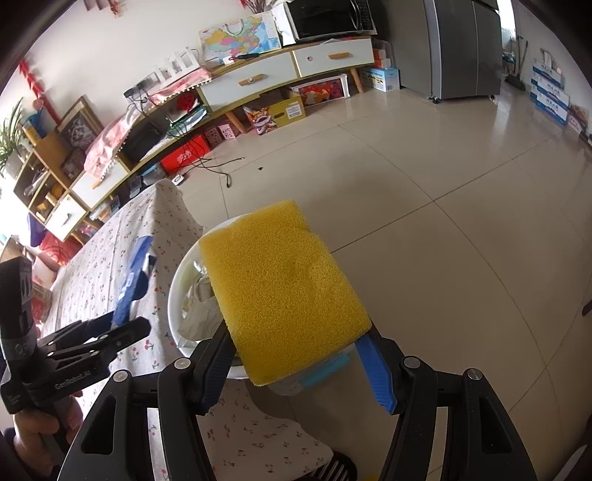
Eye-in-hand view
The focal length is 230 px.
Query: Compared with point (258, 253), is point (465, 336) farther from the camera? True or false?
Result: true
Query: Compared with point (419, 254), is point (239, 404) farther from the camera? True or false?
Result: false
Query: Compared with point (351, 138), is point (159, 154) farther from the camera? True or false?
Result: true
Query: Guess how far point (491, 219) is from the lens. Round it.
Result: ~49 centimetres
Query: I need the actual distance from point (465, 336) to point (491, 219), not the on-screen one. Round it.
Result: ~37 centimetres
